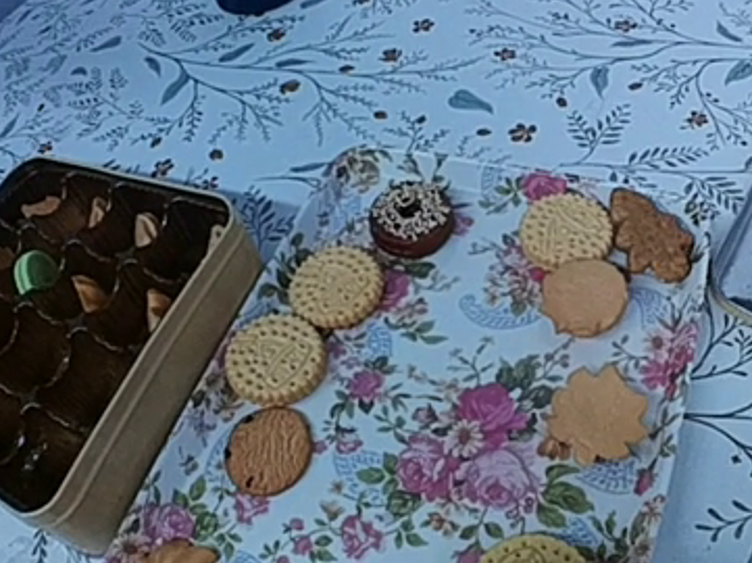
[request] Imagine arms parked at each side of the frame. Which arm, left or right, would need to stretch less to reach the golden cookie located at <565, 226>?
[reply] right
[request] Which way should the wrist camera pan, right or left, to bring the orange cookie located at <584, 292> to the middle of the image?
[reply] right
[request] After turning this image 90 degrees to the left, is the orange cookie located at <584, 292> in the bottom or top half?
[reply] top
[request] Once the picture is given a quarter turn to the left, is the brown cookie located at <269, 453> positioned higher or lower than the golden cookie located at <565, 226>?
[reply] lower
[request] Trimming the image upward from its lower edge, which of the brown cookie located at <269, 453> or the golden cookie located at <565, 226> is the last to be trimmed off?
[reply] the golden cookie
